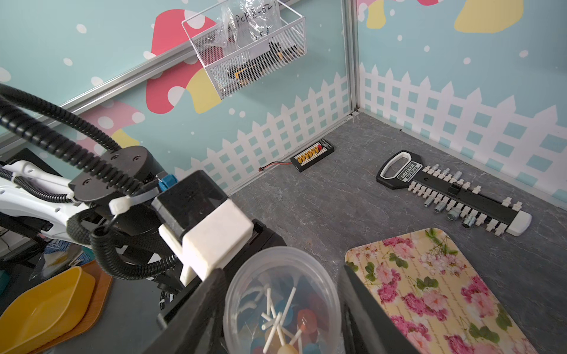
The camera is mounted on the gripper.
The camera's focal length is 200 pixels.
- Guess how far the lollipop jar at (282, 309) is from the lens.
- About 9.6cm.
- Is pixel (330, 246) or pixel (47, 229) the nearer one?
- Should be pixel (47, 229).
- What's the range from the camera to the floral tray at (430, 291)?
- Estimated at 37.2cm.
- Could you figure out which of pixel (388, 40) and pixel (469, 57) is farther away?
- Probably pixel (388, 40).
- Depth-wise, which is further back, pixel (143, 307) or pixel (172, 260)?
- I'd go with pixel (143, 307).
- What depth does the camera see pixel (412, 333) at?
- Its depth is about 34.3cm.
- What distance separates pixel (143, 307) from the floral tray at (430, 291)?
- Looks like 68.3cm.
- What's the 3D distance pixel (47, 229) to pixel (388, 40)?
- ~89.6cm
